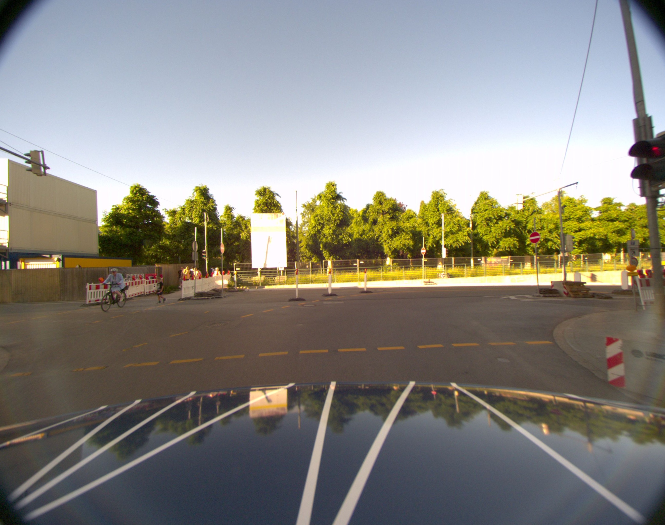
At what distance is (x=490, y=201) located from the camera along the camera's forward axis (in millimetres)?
29837

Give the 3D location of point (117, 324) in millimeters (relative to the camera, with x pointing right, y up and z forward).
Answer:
(-7069, -1933, 7623)

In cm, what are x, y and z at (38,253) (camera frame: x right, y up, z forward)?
(-2022, 78, 1600)

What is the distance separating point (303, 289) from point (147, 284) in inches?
409

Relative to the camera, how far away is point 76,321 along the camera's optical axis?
8350mm

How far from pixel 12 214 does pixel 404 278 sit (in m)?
27.2

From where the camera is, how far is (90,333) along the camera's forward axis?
6.58 metres

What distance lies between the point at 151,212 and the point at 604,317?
33.6m

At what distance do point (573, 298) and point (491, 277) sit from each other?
11259 mm

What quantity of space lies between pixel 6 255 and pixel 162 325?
1686 cm

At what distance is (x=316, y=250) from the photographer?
110 feet

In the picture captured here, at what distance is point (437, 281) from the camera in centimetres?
2047

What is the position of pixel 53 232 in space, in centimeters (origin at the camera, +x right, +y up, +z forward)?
(-2036, 237, 1693)

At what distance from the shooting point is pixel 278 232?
2098 centimetres

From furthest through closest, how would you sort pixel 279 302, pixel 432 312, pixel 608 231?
pixel 608 231
pixel 279 302
pixel 432 312

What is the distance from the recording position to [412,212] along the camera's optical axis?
3554 cm

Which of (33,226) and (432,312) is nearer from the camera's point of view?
(432,312)

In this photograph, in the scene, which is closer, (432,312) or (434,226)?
(432,312)

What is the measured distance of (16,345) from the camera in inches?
225

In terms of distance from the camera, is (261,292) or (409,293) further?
(261,292)

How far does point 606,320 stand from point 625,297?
927 cm

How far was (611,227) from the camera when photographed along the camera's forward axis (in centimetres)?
3290

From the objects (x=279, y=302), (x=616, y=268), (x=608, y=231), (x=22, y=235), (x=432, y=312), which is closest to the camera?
(x=432, y=312)
